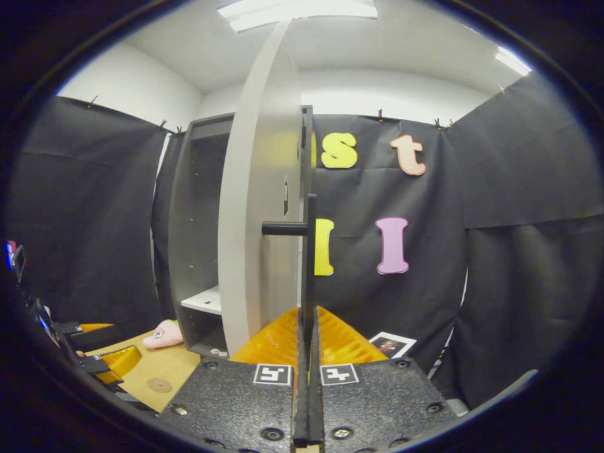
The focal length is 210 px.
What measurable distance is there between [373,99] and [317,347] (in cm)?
140.7

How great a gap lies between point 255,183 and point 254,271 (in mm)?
56

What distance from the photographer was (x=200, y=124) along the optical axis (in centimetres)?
48.5

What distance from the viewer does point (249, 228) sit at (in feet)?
0.335

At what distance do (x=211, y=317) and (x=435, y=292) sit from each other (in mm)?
970

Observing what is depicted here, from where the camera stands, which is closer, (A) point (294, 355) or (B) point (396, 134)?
(A) point (294, 355)

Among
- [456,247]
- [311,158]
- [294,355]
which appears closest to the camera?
[294,355]

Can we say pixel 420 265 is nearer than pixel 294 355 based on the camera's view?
No

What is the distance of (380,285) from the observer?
832 millimetres

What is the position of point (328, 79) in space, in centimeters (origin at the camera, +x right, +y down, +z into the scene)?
(17.3, -115.6, 103.6)

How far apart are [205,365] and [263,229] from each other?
9.6 cm

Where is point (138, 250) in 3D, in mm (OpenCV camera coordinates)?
(-840, 130, 776)

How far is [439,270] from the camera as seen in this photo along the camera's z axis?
2.531 feet

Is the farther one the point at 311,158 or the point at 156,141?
the point at 156,141

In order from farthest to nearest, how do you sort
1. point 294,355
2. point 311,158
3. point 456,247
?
point 456,247
point 311,158
point 294,355

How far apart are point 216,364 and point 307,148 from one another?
1.679ft

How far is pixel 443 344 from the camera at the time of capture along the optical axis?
0.709 metres

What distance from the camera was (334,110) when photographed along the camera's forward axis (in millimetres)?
1038

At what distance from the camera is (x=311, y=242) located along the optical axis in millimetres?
121

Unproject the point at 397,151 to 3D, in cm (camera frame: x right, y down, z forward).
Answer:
(50.1, -45.5, 91.5)

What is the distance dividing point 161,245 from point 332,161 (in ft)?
3.312

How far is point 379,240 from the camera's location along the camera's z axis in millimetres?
865

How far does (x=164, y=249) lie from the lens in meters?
0.846
